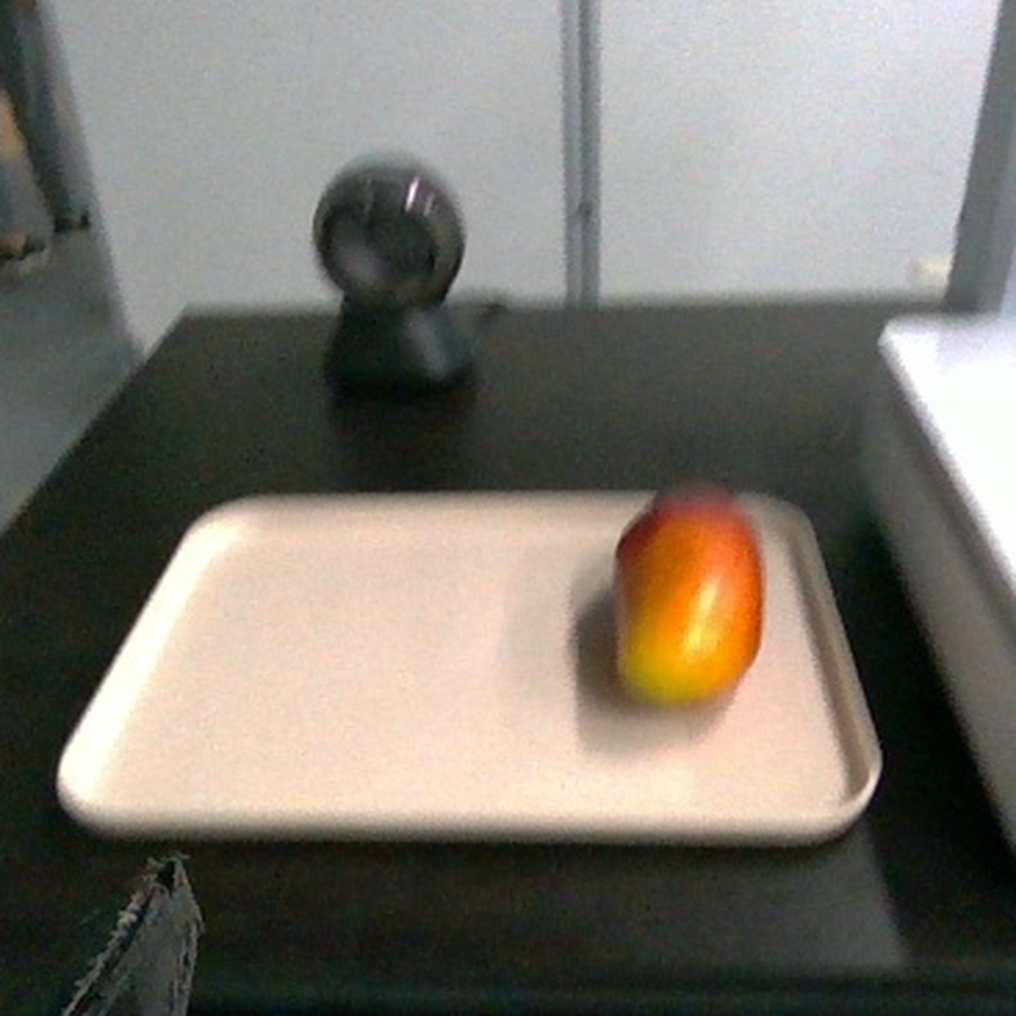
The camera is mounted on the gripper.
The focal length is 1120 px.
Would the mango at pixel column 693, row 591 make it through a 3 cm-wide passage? Nope
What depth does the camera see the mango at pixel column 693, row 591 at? 42.6 cm
